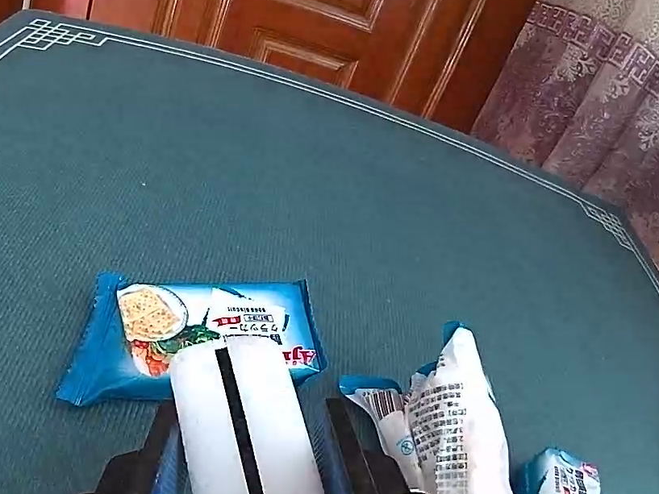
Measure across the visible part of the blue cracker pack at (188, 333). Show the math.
True size ≈ 9.6 cm
Edge pixels: (80, 340), (314, 325)
Apparent size = √((314 − 80)² + (340 − 325)²) = 234 px
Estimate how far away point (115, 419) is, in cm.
17.7
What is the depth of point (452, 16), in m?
0.725
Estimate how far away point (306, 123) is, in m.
0.390
